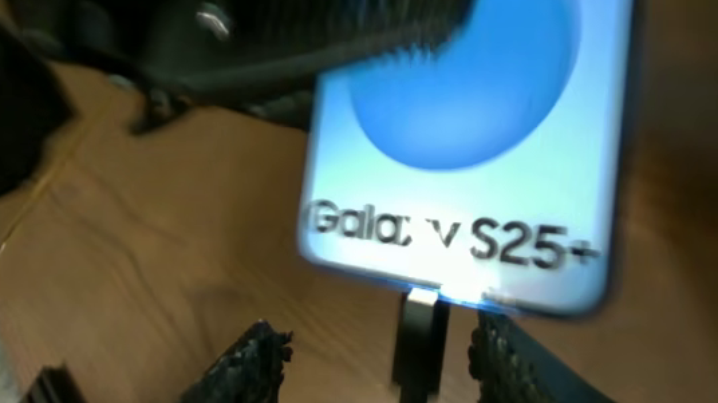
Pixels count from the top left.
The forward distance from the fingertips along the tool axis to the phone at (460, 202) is 0.015 metres.
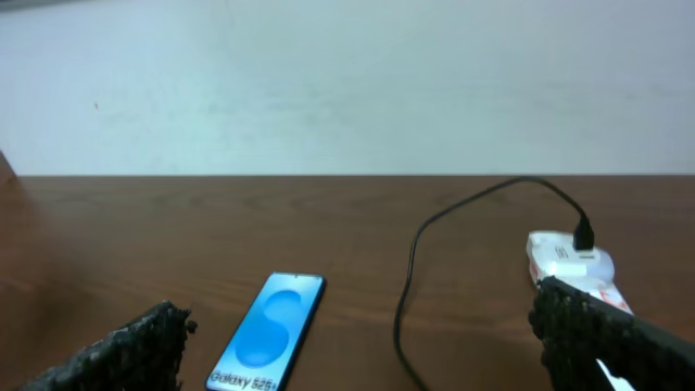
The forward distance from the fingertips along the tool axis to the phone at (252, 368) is 0.162 metres.
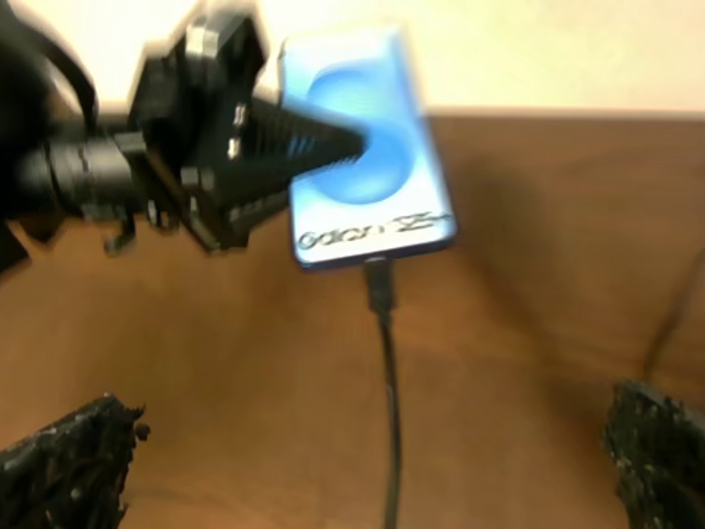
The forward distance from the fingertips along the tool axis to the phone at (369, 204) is 0.152 metres.
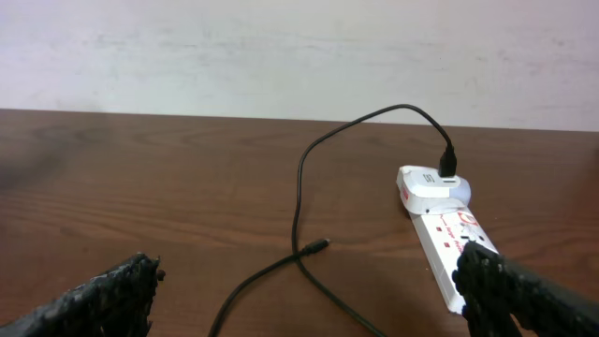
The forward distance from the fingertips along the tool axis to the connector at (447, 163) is 0.230 metres.
